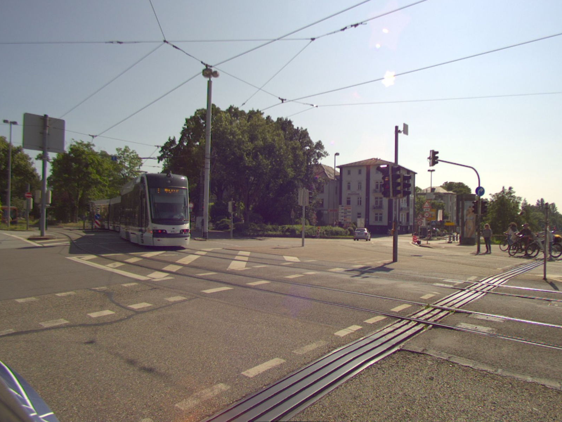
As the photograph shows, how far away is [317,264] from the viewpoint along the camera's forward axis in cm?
1196

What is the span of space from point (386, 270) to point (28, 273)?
10.1 meters

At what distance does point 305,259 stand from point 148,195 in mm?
8203

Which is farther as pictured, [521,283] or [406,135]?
[406,135]

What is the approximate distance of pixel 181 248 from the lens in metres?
15.8

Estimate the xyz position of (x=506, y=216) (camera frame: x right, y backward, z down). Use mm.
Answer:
(29628, -44891, 637)

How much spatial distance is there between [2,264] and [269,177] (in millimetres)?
24310

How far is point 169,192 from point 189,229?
191cm

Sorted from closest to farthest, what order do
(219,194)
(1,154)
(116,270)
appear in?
(116,270)
(1,154)
(219,194)

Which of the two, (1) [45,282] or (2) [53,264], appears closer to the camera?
(1) [45,282]

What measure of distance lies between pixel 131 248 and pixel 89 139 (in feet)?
19.8

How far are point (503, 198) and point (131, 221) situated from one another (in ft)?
150

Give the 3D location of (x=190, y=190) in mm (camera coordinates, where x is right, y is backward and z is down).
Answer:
(-4368, -17177, -994)

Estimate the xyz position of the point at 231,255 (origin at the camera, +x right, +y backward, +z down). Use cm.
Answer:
(-214, -1545, 187)

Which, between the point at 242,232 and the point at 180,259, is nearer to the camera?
the point at 180,259

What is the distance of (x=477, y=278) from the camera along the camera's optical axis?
8.67 metres

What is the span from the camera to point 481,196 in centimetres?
2085

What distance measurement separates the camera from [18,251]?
57.9ft

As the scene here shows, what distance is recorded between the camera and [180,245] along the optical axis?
1574cm

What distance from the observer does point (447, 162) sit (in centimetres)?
2005

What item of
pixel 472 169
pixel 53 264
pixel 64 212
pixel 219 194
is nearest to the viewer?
pixel 53 264

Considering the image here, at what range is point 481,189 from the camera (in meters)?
20.8

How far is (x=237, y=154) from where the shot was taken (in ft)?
114
